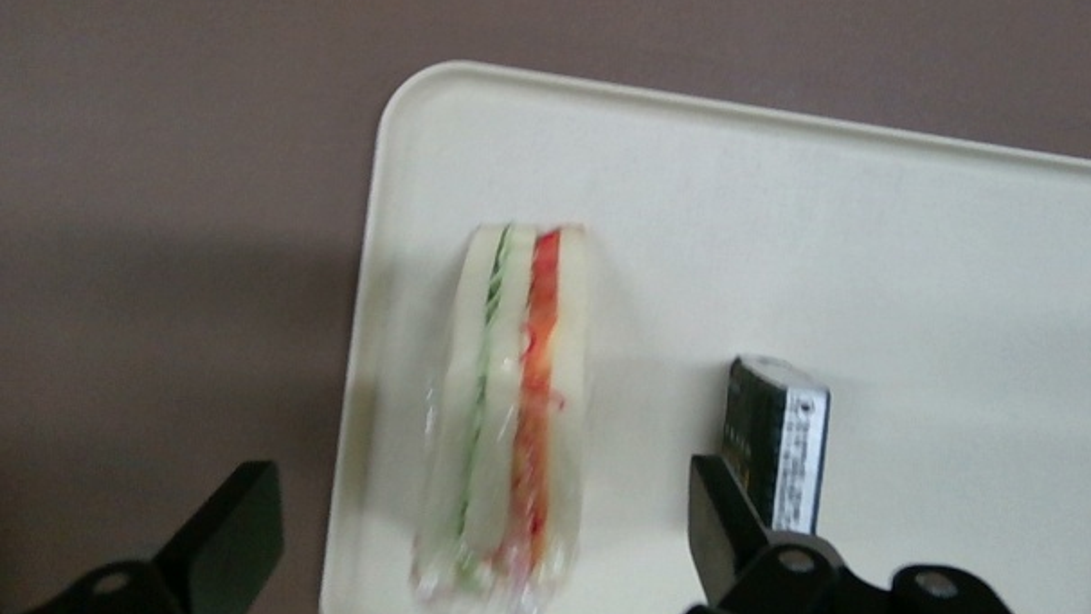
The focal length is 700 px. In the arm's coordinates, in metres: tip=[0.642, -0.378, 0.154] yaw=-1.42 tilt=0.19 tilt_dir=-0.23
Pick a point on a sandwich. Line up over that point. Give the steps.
Sandwich: pixel (506, 420)
Spot straight below the gripper: (529, 393)
Offset right in the picture ≈ -0.007 m
Offset up in the picture ≈ -0.008 m
Picture right, in the arm's axes = (cos(yaw), sin(yaw)) = (cos(-1.42), sin(-1.42)) = (0.150, -0.989)
Picture up, in the arm's axes = (-sin(yaw), cos(yaw)) = (0.989, 0.150)
Move = offset right × picture right + offset up × picture up = -0.007 × (0.150, -0.989) + (-0.008) × (0.989, 0.150) = (-0.009, 0.006) m
New position = tip + move = (0.642, -0.378) + (-0.009, 0.006) = (0.633, -0.372) m
Length of the move = √((-0.009)² + 0.006²) = 0.011 m
Lined up before moving (within 0.02 m)? 0.011 < 0.02, so yes
